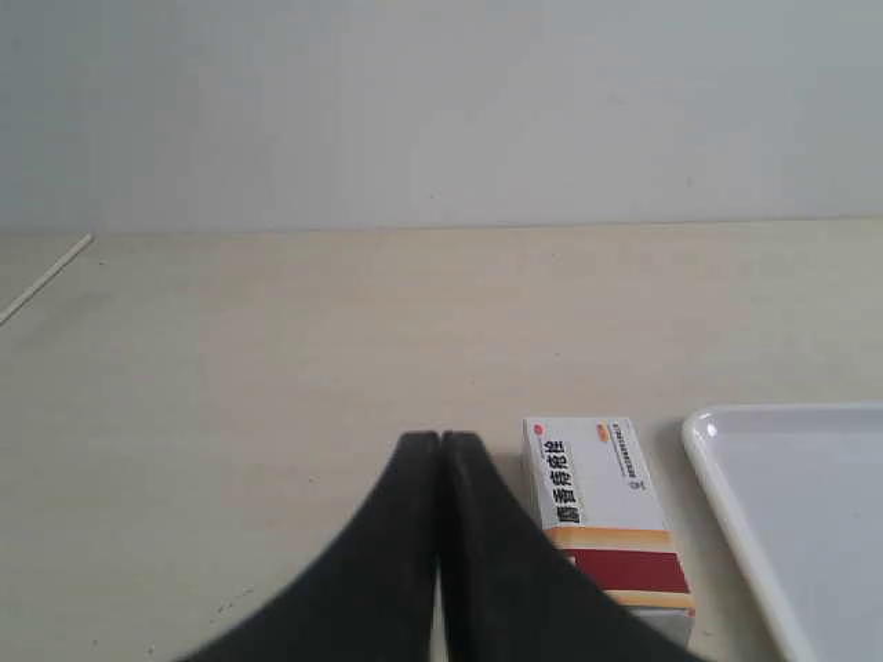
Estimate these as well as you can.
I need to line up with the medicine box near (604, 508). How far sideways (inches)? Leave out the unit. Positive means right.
3.0
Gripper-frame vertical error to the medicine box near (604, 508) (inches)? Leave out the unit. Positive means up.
-5.1
